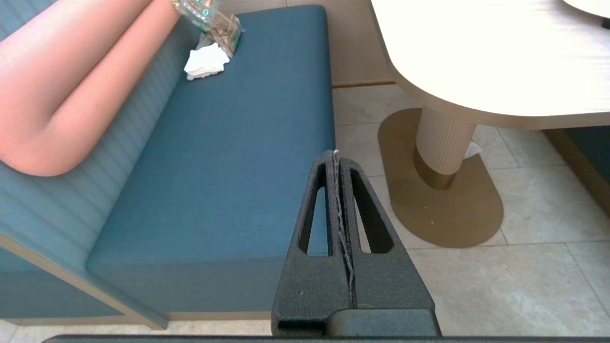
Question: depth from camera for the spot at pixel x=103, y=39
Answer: Around 0.670 m

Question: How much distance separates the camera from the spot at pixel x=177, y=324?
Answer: Around 0.939 m

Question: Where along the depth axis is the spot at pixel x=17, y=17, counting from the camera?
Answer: Around 0.549 m

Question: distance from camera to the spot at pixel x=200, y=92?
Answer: Around 0.969 m

